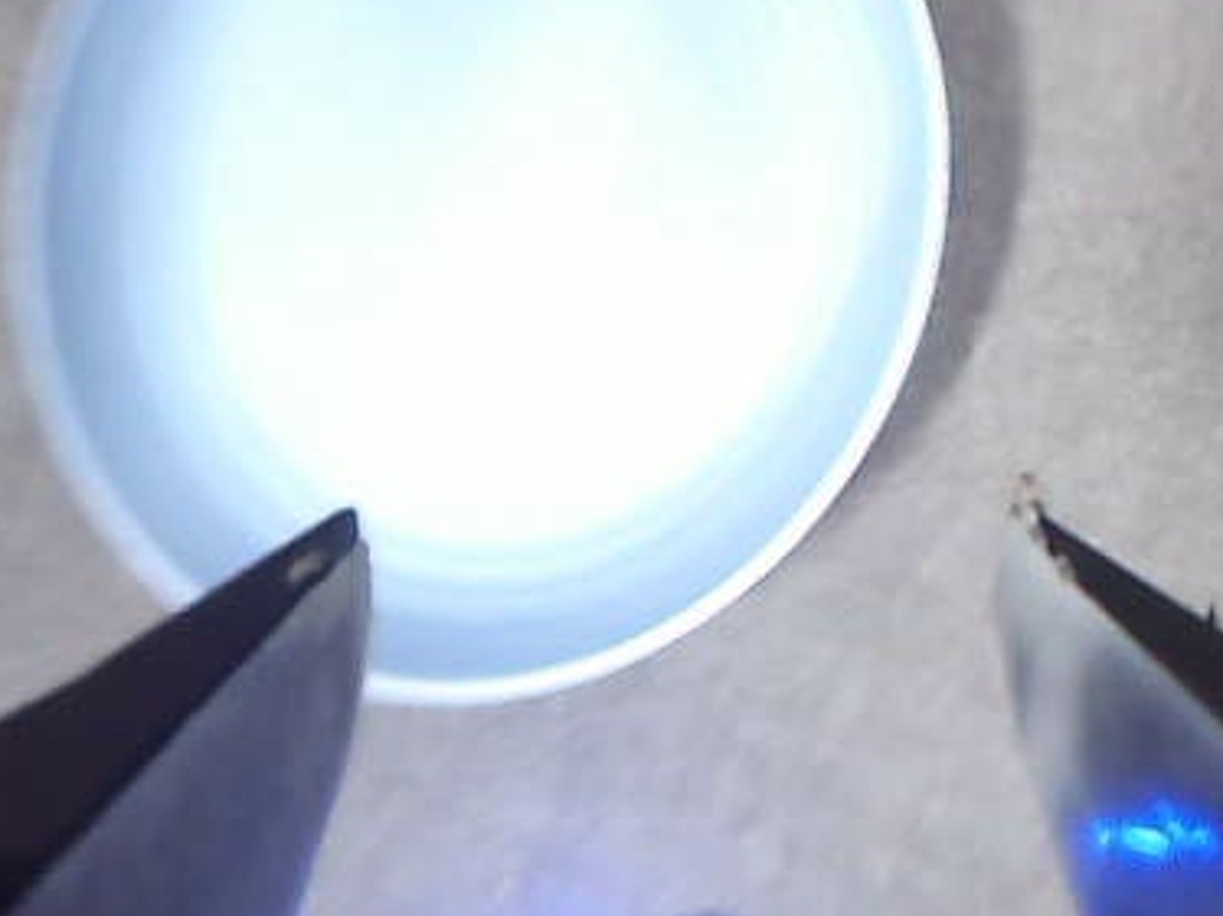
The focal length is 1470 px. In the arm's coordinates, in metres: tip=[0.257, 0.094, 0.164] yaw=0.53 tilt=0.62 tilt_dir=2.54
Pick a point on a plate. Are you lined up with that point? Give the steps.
Plate: at (482, 168)
Spot straight below the gripper: (915, 541)
Error right in the image ≈ -0.090 m
Error up in the image ≈ 0.077 m
Image right, in the arm's axes = (cos(yaw), sin(yaw)) = (cos(0.53), sin(0.53)) = (0.863, 0.506)
Image up, in the arm's axes = (-sin(yaw), cos(yaw)) = (-0.506, 0.863)
Move = error right × image right + error up × image up = -0.090 × (0.863, 0.506) + 0.077 × (-0.506, 0.863) = (-0.117, 0.021) m
Goal = tip + move = (0.257, 0.094) + (-0.117, 0.021) = (0.140, 0.115) m
Distance to move = √((-0.117)² + 0.021²) = 0.119 m
Lined up (within 0.02 m)? 0.119 ≥ 0.02, so no
